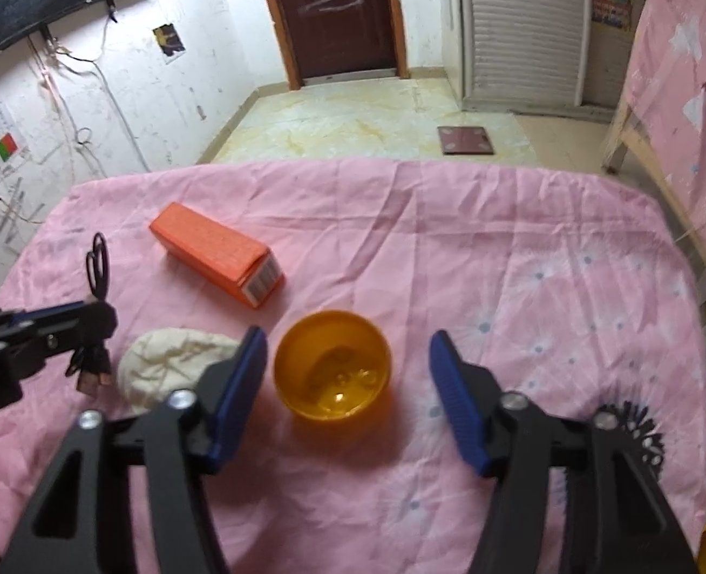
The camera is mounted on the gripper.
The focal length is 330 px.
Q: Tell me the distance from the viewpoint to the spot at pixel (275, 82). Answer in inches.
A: 85.7 inches.
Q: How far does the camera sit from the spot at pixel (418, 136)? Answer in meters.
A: 1.554 meters.
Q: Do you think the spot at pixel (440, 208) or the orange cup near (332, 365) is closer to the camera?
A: The orange cup near (332, 365).
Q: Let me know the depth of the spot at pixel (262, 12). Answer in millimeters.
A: 1676 millimeters.
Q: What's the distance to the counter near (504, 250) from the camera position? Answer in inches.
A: 5.8 inches.
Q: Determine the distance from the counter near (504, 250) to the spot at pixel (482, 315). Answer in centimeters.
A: 3.7 centimeters.
